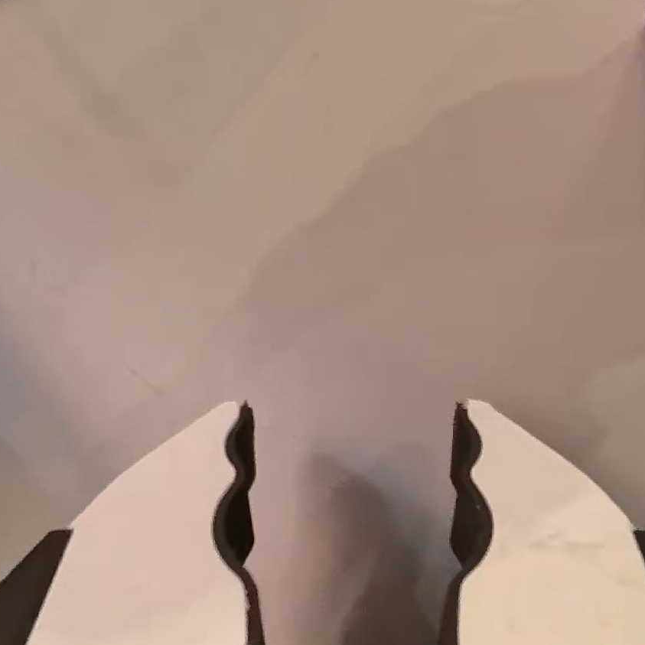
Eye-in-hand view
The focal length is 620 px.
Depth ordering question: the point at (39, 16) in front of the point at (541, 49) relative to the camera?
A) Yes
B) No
B
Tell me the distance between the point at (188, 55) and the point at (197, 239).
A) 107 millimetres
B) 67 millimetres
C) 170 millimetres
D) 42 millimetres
B
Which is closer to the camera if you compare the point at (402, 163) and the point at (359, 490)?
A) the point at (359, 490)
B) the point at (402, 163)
A
